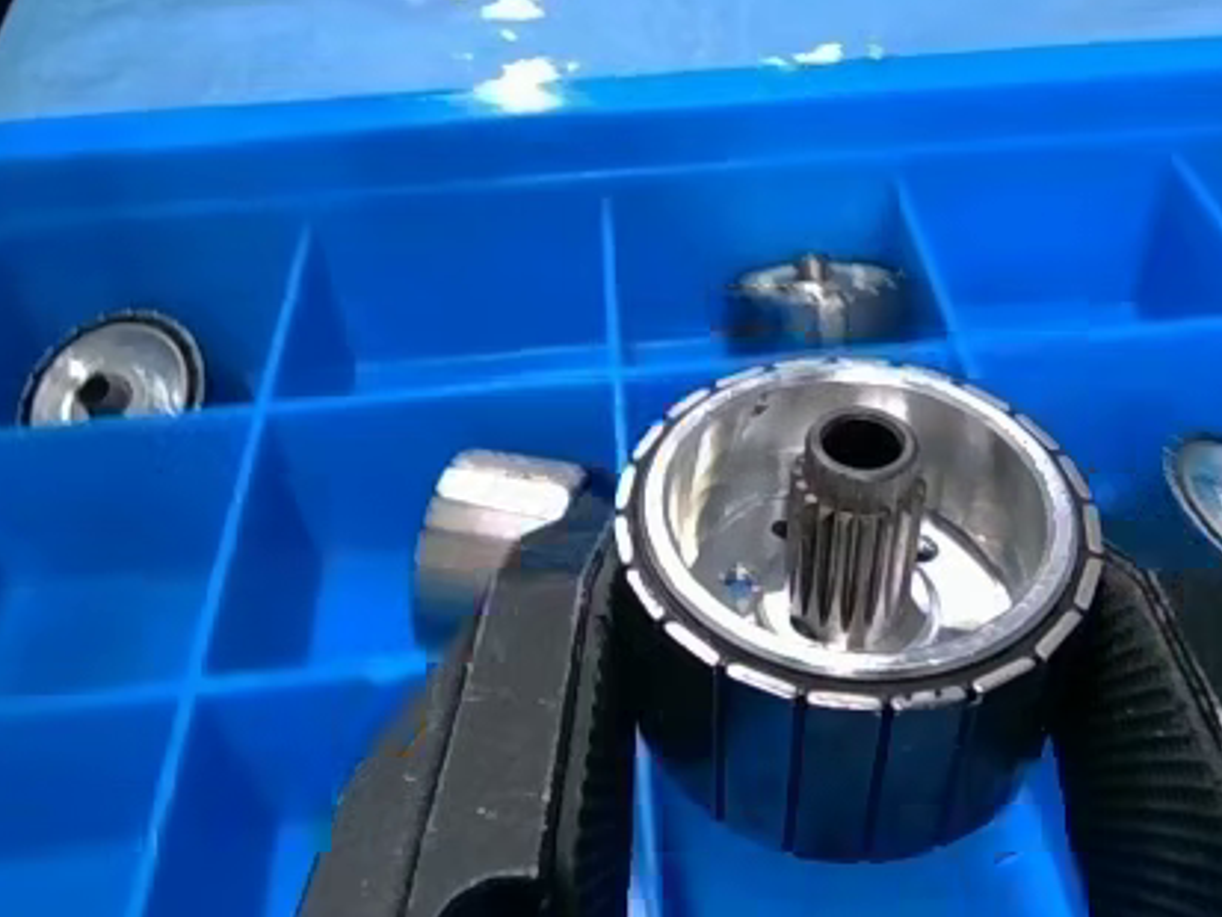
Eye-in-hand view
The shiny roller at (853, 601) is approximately 1.2 inches in width.
